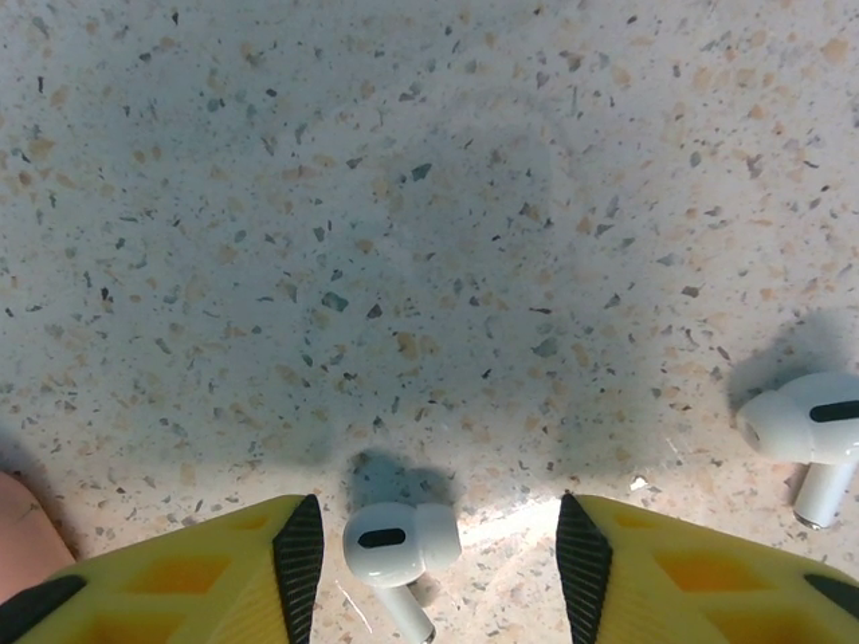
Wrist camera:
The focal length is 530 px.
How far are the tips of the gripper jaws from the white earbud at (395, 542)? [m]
Roughly 0.009 m
